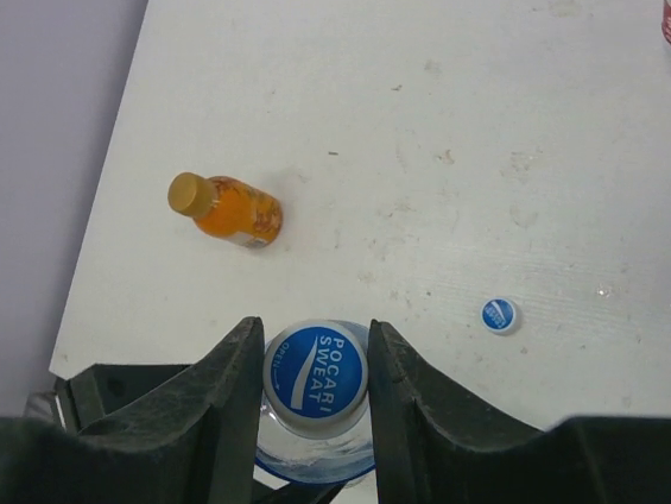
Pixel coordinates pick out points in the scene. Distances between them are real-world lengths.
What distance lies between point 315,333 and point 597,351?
1.075ft

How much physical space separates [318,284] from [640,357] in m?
0.287

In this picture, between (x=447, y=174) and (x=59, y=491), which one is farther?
(x=447, y=174)

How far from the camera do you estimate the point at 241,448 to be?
0.103 meters

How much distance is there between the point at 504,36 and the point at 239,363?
469 mm

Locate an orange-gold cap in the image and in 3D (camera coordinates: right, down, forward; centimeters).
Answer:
(185,193), at (-14.0, -5.5, 48.0)

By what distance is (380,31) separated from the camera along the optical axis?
55.2 cm

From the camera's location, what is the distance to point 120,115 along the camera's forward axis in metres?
0.758

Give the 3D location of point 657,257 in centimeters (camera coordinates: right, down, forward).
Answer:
(23.9, 0.4, 38.5)

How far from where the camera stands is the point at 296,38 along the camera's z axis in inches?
24.03

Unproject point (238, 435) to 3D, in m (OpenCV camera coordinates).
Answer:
(-0.019, 0.036, 0.099)

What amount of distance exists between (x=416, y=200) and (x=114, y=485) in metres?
0.461

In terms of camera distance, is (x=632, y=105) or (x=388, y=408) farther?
(x=632, y=105)

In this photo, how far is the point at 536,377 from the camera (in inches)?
16.10

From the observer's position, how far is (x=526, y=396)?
1.343 ft

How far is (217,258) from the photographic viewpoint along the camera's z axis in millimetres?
604

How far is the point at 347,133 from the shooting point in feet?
1.794

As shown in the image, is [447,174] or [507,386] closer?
[507,386]

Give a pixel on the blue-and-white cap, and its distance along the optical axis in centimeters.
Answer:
[316, 378], 13.6 centimeters
